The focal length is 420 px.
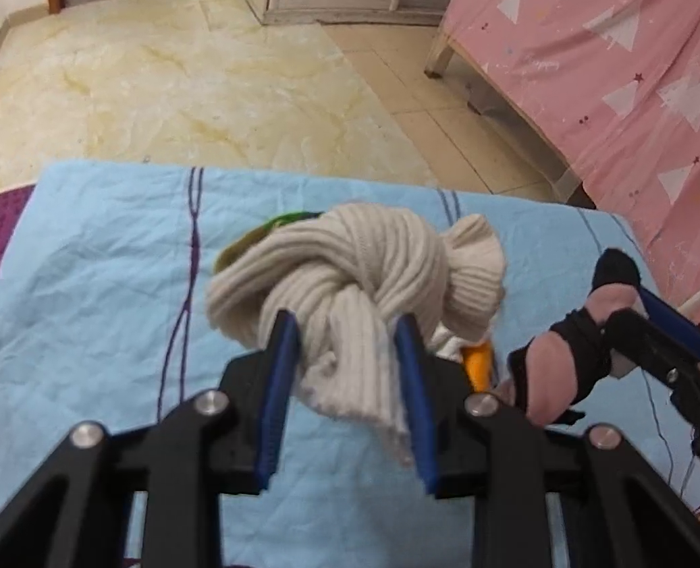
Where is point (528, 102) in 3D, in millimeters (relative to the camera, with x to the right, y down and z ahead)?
(716, -697, 1428)

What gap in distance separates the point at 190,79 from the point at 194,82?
2.8cm

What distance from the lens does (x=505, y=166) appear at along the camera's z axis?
163.3cm

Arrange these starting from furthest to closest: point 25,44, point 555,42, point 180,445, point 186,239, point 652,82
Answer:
point 25,44, point 555,42, point 652,82, point 186,239, point 180,445

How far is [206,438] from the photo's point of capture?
7.4cm

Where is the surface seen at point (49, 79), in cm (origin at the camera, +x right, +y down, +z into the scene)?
(-133.8, -85.2, 131.6)

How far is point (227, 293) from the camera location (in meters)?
0.144

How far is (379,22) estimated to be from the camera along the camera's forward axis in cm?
206.8

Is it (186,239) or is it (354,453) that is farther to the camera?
(186,239)

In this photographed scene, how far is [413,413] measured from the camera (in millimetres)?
85

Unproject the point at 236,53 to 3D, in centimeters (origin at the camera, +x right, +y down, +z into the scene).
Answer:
(-52.2, -103.8, 164.0)

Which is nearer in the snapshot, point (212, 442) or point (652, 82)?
point (212, 442)

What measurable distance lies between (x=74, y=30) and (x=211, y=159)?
52.20 inches

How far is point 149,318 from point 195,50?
1.830m

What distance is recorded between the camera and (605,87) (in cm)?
115.2

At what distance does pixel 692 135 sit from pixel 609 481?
1466 millimetres

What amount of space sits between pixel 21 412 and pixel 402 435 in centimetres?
22.8

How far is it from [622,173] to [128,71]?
6.577 feet

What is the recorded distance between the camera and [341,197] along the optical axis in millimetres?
323

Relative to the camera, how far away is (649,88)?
102.7 centimetres

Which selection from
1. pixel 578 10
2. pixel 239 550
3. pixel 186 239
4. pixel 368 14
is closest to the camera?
pixel 239 550

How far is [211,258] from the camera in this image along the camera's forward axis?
0.271 m

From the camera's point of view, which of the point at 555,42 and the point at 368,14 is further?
the point at 368,14
